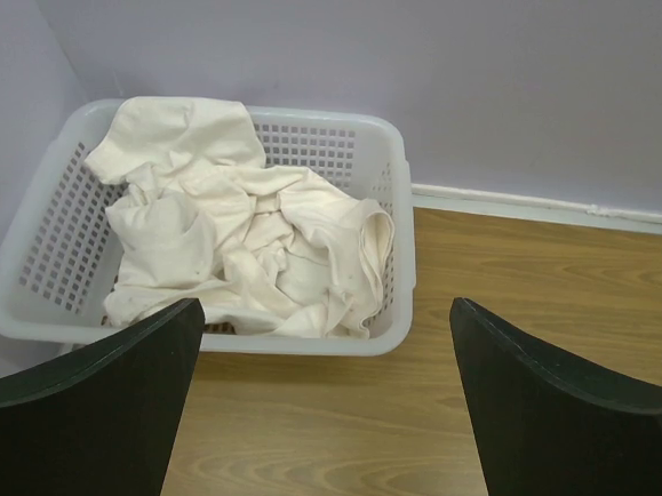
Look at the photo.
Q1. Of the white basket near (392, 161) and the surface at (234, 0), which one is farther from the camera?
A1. the white basket near (392, 161)

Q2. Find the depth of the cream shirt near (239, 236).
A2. 19.2 inches

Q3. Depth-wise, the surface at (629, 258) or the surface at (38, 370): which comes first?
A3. the surface at (38, 370)

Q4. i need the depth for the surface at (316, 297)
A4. 19.0 inches

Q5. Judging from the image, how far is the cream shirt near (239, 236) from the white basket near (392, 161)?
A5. 7.1 inches

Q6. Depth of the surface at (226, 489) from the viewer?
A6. 15.5 inches

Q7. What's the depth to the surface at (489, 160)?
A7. 20.9 inches

